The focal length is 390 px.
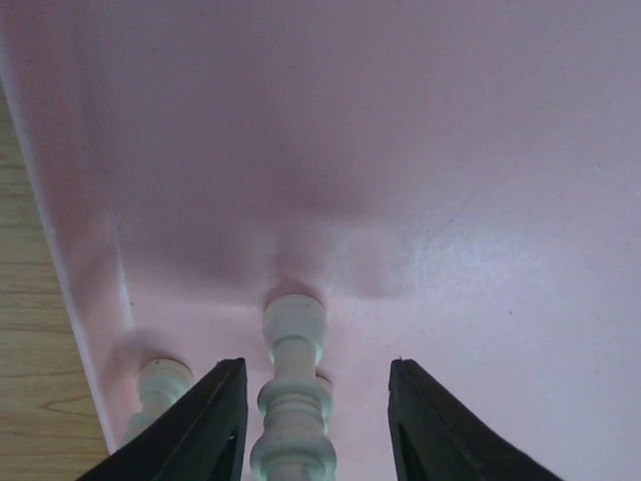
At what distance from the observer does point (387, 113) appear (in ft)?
0.28

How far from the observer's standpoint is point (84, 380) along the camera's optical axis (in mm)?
129

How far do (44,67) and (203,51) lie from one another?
0.102 ft

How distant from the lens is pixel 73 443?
0.15 m

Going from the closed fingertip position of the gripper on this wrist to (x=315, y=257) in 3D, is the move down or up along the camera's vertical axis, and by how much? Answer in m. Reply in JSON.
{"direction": "up", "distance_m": 0.031}

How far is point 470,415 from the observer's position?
0.213 feet

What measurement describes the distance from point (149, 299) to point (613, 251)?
0.419 ft

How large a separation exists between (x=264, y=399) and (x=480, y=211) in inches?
2.68

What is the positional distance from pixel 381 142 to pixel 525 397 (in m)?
0.10

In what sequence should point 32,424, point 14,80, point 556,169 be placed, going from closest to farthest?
point 14,80 → point 556,169 → point 32,424

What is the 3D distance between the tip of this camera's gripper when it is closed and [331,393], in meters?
0.04

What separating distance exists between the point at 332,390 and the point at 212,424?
6.9 centimetres

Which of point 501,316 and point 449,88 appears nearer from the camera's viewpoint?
point 449,88

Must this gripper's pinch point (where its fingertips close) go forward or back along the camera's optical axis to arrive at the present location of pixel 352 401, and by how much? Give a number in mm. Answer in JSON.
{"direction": "forward", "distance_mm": 37}

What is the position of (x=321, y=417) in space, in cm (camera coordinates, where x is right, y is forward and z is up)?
(0.1, 8.2, -3.7)

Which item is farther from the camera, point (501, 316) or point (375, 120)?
point (501, 316)

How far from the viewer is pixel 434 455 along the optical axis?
62 mm

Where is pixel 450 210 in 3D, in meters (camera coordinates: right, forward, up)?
(0.033, 0.098, 0.008)

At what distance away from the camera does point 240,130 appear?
0.286 feet

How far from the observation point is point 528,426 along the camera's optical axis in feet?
0.46

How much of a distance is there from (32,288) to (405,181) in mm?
107

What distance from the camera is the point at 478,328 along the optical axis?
11.7 centimetres

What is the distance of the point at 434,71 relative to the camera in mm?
82

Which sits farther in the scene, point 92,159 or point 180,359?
point 180,359

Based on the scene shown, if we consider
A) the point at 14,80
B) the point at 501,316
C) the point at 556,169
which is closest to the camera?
the point at 14,80

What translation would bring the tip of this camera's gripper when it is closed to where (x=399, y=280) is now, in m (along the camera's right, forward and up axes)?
(0.022, 0.013, 0.024)

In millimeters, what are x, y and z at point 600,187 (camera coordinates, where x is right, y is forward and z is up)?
(70, 95, 13)
